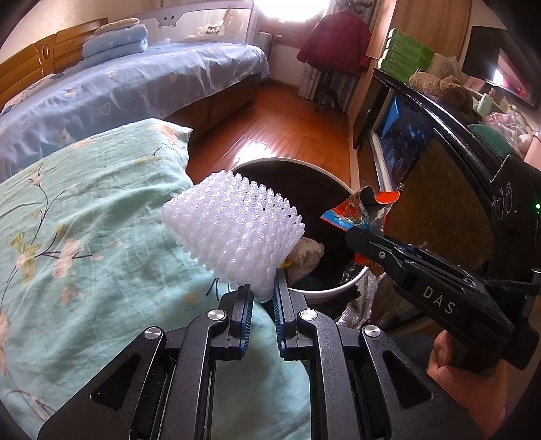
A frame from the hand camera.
(1) How far is point (248,362) to the teal floral bedspread @ (85,220)?
1) 35.0 cm
2) 19.6 cm
3) 62.7 cm
Solution: 2) 19.6 cm
(2) How much larger is the depth of point (188,93) than that of point (281,195)?
1) 64.3 cm
2) 37.8 cm
Solution: 2) 37.8 cm
(3) Tell me the distance from the camera to the teal floral bedspread @ (85,220).
1) 7.9 cm
2) 2.1 cm
3) 15.4 cm
4) 4.0 cm
Solution: 3) 15.4 cm
(4) please estimate depth for point (211,246)
1) 9.7 cm
2) 14.4 cm
Solution: 1) 9.7 cm
